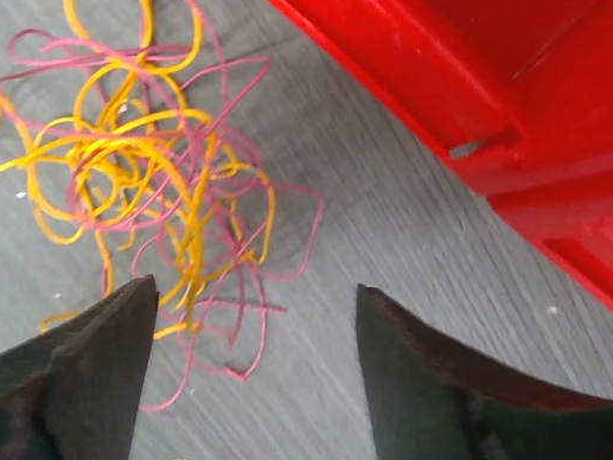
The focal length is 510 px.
Tell me the distance from the camera to pixel 211,441. I need it in cm. Format: JSON
Answer: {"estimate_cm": 25.4}
How much distance separates the camera from pixel 342,443? I need it in cm. Format: JSON
Answer: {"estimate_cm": 24.2}
I want to know how far pixel 39,18 is from pixel 342,443. I need it in cm. Format: JSON
Answer: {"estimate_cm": 21.7}
Find the depth of pixel 498,192. I need it in cm. Format: JSON
Answer: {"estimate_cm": 13.9}
Compute the depth of pixel 332,102 in camera coordinates. I need it in cm. Format: JSON
Answer: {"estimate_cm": 17.1}
If you stretched a string from pixel 407,129 straight to pixel 332,102, how long would it be? I need it in cm. Format: JSON
Answer: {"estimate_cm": 2.6}
Between pixel 211,441 and pixel 157,423, how far is it? I need it in cm. Format: JSON
Answer: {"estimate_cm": 2.9}
depth from camera for pixel 39,18
I need it in cm. Format: JSON
Answer: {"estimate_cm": 16.9}
